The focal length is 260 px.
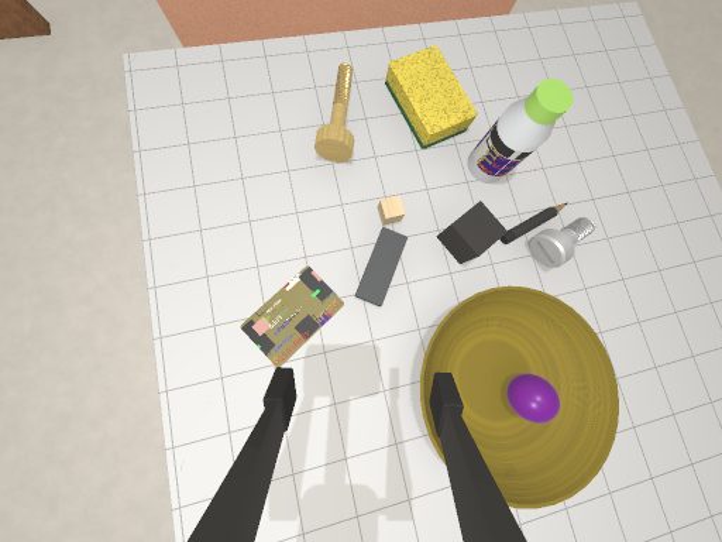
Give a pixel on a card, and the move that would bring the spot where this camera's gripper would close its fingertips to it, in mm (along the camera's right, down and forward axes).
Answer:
(292, 316), offset (-66, -7, 134)

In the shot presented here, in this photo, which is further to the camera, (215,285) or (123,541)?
(123,541)

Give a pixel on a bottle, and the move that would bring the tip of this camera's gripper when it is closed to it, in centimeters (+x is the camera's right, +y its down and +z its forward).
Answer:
(519,131), offset (13.3, -16.8, 10.5)

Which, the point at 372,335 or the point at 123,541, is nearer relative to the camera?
the point at 372,335

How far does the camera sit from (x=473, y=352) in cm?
25.5

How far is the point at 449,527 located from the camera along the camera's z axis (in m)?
0.23

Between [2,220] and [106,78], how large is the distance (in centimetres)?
71.4

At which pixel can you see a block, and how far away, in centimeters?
(381,267), 25.1 centimeters

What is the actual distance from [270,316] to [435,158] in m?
0.24

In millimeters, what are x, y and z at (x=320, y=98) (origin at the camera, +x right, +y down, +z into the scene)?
(-45, -193, 292)

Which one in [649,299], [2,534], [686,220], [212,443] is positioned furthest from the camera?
[2,534]

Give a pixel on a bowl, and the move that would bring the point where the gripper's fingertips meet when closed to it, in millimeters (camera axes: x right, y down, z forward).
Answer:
[506, 350], offset (143, 28, 142)

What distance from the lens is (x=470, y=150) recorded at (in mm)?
296

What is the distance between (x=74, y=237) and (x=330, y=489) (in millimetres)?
1388

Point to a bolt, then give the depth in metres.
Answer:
(333, 136), 0.244 metres

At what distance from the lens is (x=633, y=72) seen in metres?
0.34

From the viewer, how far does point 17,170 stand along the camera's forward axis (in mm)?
1045

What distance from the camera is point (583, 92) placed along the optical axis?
1.059 feet

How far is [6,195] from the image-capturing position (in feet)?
3.37

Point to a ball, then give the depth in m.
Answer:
[533,398], 0.217 m

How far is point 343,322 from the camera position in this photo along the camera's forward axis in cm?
25.4

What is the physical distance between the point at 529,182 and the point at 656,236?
0.16 m

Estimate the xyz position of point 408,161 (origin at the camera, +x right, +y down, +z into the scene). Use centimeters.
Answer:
(5.2, -12.0, 28.8)
